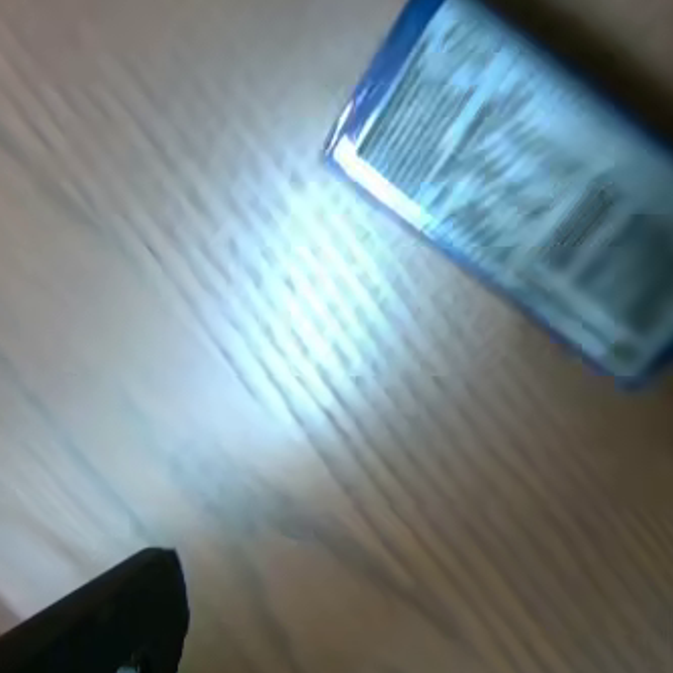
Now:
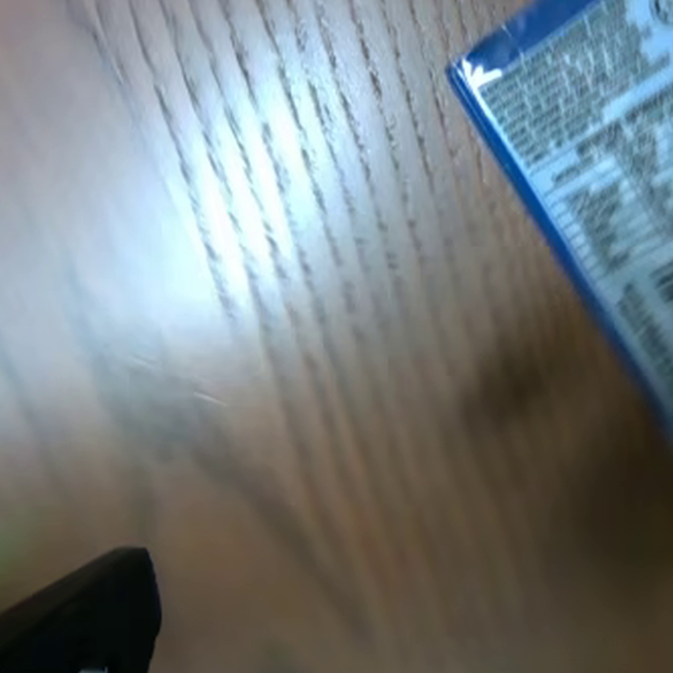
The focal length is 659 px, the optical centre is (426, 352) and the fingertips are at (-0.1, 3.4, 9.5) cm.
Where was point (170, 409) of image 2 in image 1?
[240, 489]
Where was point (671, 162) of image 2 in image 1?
[512, 161]
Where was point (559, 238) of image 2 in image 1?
[454, 252]
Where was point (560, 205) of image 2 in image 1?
[443, 226]
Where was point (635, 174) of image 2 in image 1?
[489, 181]
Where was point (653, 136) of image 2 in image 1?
[488, 148]
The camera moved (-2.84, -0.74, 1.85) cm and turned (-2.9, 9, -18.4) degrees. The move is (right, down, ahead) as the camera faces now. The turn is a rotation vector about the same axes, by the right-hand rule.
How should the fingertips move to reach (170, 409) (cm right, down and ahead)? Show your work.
Match in image 1: (240, 489)
Lens distortion: small
Without the rotation = (240, 489) rotated by (2.9, -9, 18.4) degrees = (94, 376)
Disparity in x = 94 - 170 = -76 px
Pixels from centre = 94 - 426 = -332 px
Depth = (focal length · move right - pixels from centre · move ahead) / disparity = (659 · (-2.84) - (-332) · 1.85) / (-76) = (-1871.56 - (-614.2)) / (-76) = -1257.36 / (-76) = 16.5 cm
Right of the camera = (x - centre x) · depth / focal length = (170 - 426) · 16.5 / 659 = -6.4 cm
Down from the camera = (y - centre y) · depth / focal length = (409 - 352) · 16.5 / 659 = 1.4 cm
Offset = (right, down, depth) - fingertips = (-6.4, 1.4, 16.5) - (-0.1, 3.4, 9.5) = (-6.3, -2.0, 7.0) cm
Between the fingers? no
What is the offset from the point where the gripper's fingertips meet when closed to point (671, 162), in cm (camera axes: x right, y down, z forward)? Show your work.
Match in image 1: (512, 161)
Lens distortion: small
Without the rotation = (512, 161) rotated by (2.9, -9, 18.4) degrees = (471, 149)
Disparity in x = 471 - 671 = -200 px
Pixels from centre = 471 - 426 = 45 px
Depth = (focal length · move right - pixels from centre · move ahead) / disparity = (659 · (-2.84) - 45 · 1.85) / (-200) = (-1871.56 - 83.25) / (-200) = -1954.81 / (-200) = 9.8 cm
Right of the camera = (x - centre x) · depth / focal length = (671 - 426) · 9.8 / 659 = 3.6 cm
Down from the camera = (y - centre y) · depth / focal length = (162 - 352) · 9.8 / 659 = -2.8 cm
Offset = (right, down, depth) - fingertips = (3.6, -2.8, 9.8) - (-0.1, 3.4, 9.5) = (3.7, -6.2, 0.3) cm
Between the fingers? no
